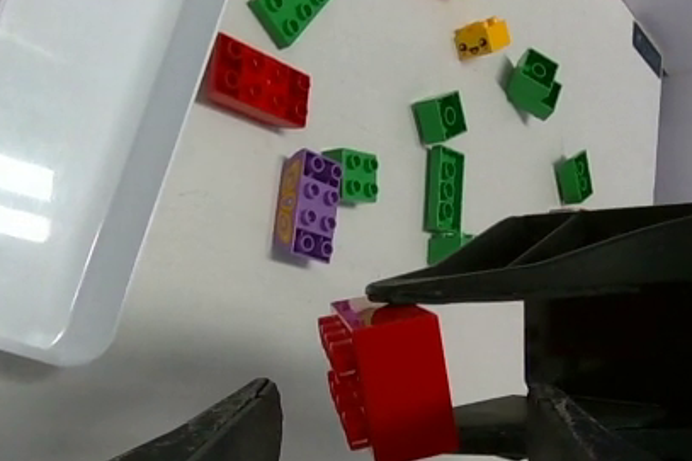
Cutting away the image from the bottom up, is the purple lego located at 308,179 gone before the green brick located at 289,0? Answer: yes
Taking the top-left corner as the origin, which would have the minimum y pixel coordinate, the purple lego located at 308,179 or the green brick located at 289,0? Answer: the green brick
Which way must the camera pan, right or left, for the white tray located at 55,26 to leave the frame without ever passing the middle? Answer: right
